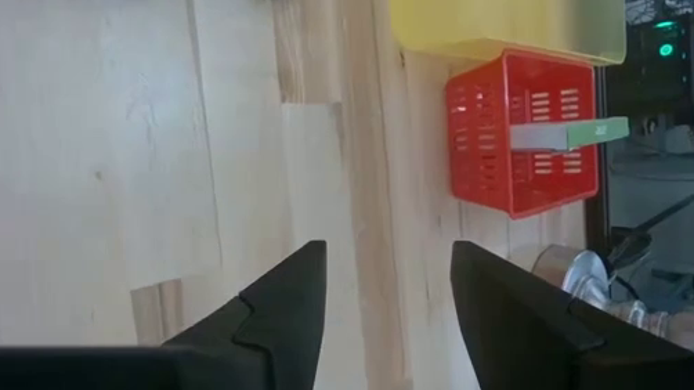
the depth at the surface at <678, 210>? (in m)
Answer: 3.28
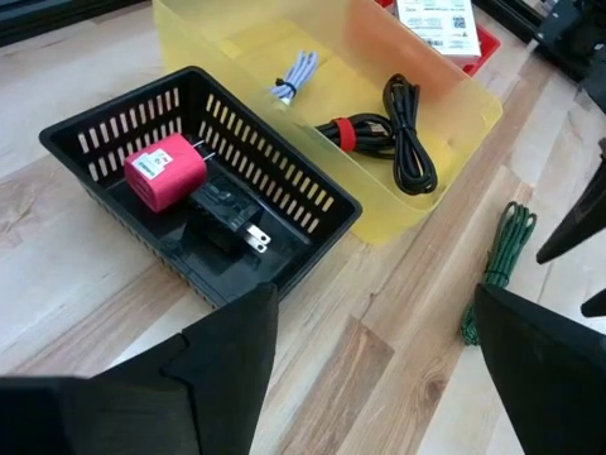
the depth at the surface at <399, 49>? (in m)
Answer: 0.39
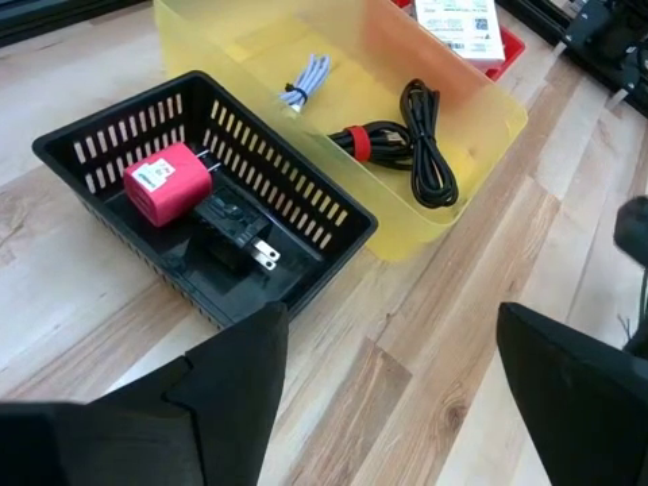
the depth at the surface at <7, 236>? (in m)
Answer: 0.25
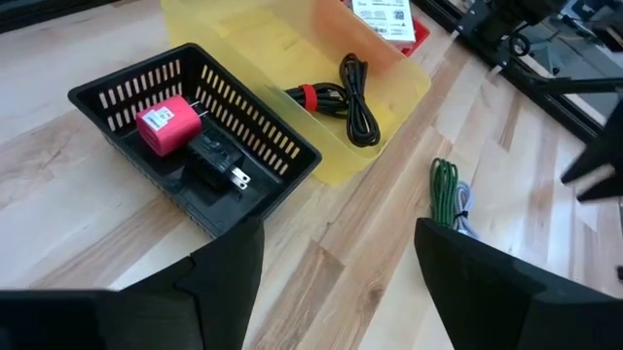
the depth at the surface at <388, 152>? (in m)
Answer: 0.39
